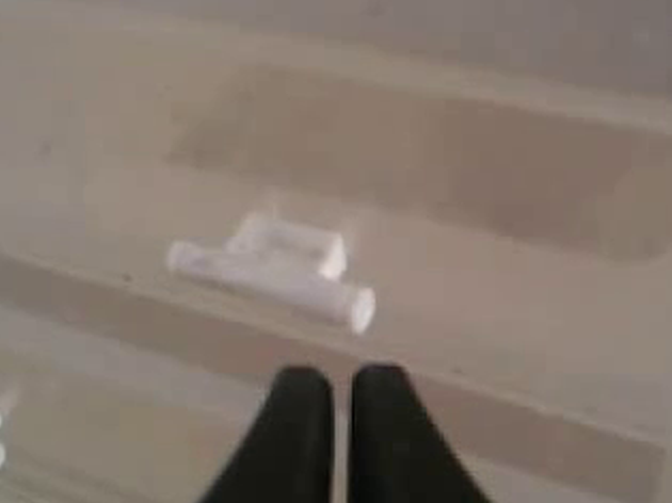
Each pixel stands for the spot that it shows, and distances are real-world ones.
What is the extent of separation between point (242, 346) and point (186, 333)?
0.010m

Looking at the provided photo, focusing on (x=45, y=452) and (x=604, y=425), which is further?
(x=45, y=452)

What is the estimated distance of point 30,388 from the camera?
22.2 centimetres

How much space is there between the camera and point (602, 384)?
0.157 m

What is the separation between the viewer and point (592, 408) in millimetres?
160

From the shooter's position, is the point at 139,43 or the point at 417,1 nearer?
the point at 417,1

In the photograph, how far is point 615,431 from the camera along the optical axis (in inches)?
6.29

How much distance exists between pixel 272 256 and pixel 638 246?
49 millimetres

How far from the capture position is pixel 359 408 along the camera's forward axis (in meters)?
0.106

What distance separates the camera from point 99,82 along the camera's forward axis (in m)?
0.148

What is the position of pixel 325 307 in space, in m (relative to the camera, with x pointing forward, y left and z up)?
(0.139, 0.001, -0.007)

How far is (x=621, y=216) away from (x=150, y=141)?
0.068 metres

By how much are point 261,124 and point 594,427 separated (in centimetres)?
6.9

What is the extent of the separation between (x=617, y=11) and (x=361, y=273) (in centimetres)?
7.2

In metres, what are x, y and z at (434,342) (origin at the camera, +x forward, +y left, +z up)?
(0.165, -0.015, -0.014)

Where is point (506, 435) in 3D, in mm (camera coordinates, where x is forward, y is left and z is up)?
(169, -27, -29)

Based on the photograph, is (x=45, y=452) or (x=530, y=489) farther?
(x=45, y=452)

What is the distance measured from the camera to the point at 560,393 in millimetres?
161

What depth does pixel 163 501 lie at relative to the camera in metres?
0.245

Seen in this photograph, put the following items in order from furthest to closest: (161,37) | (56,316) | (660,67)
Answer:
(56,316)
(161,37)
(660,67)

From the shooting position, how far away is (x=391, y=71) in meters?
0.105

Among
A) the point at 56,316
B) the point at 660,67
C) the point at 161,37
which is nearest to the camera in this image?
the point at 660,67

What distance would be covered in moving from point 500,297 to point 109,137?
0.204 ft
